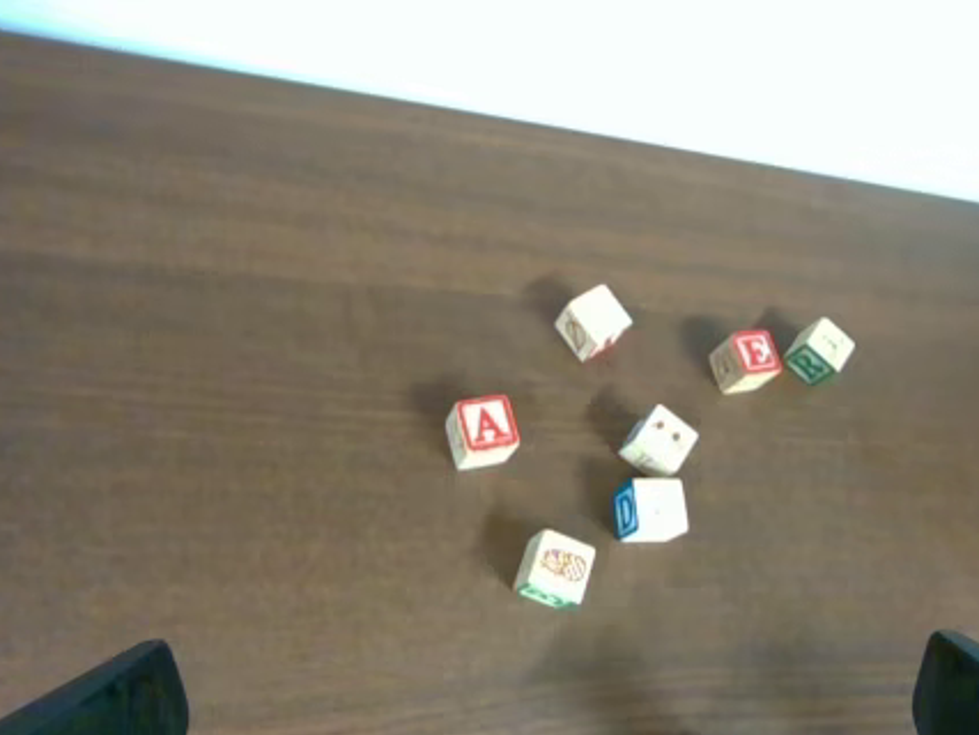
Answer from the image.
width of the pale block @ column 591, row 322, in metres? 0.042
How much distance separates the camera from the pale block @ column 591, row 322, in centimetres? 45.6
